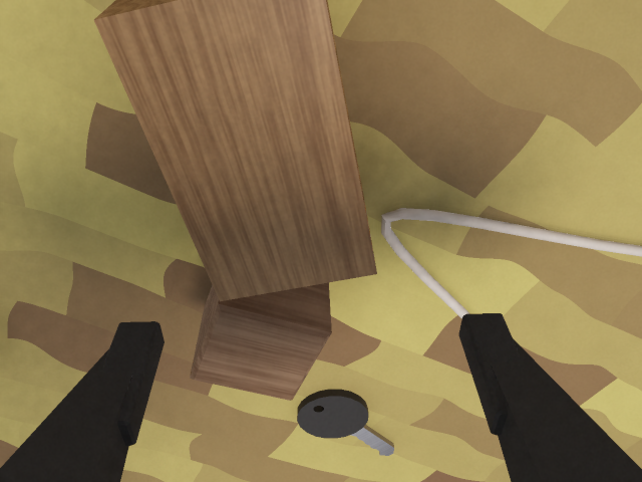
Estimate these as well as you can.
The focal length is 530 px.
the block at pixel <263, 339> range from camera	135 mm
pixel <154, 279> distance from viewpoint	161 mm
the key at pixel <340, 418> or pixel <10, 122> nearer camera	Pixel <10, 122>
farther of pixel <43, 408> and pixel <145, 312>	Pixel <43, 408>
the key at pixel <340, 418> → the block at pixel <263, 339> length	82 mm
